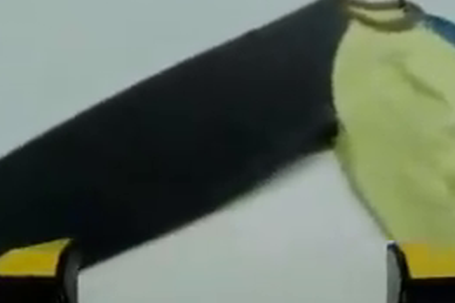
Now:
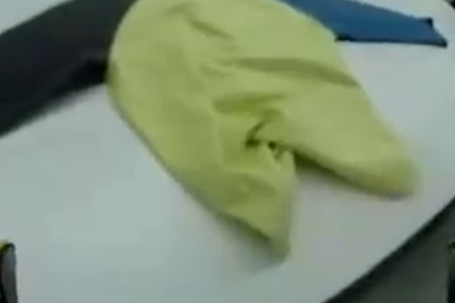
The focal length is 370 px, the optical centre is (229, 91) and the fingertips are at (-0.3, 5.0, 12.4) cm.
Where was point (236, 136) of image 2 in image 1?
out of view
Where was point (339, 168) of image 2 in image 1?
out of view
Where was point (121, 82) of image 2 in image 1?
[351, 148]
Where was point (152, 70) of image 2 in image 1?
[380, 135]
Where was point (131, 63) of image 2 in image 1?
[357, 124]
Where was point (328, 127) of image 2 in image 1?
out of view
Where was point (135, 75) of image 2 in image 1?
[363, 140]
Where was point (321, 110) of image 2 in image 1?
out of view
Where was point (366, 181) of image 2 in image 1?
out of view
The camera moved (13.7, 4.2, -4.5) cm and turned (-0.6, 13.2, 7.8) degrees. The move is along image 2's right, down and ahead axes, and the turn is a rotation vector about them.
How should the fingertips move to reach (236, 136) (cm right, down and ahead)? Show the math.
Match in image 1: out of view, so can't triangulate
Depth ≈ 31.9 cm
Right of the camera = (x − centre x) × depth ÷ focal length = (236 − 229) × 31.9 ÷ 370 = 0.6 cm
Down from the camera = (y − centre y) × depth ÷ focal length = (136 − 91) × 31.9 ÷ 370 = 3.9 cm
Offset = (right, down, depth) − fingertips = (0.6, 3.9, 31.9) − (-0.3, 5.0, 12.4) = (0.9, -1.1, 19.5) cm
Would closing now pinch that exact spot? no
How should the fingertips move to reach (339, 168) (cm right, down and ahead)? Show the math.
Match in image 1: out of view, so can't triangulate
Depth ≈ 31.9 cm
Right of the camera ≈ 9.9 cm
Down from the camera ≈ 6.9 cm
Offset = (right, down, depth) − fingertips = (9.9, 6.9, 31.9) − (-0.3, 5.0, 12.4) = (10.2, 1.9, 19.5) cm
Would closing now pinch that exact spot? no
